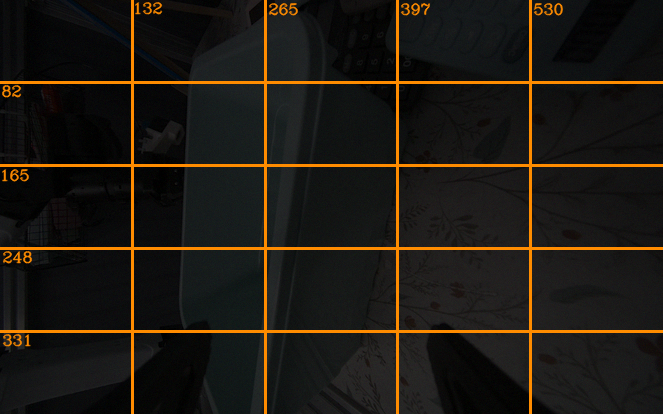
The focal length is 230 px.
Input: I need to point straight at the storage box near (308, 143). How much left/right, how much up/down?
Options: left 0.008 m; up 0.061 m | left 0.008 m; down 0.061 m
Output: left 0.008 m; up 0.061 m
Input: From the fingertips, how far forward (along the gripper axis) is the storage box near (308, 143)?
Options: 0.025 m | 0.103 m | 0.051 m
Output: 0.051 m
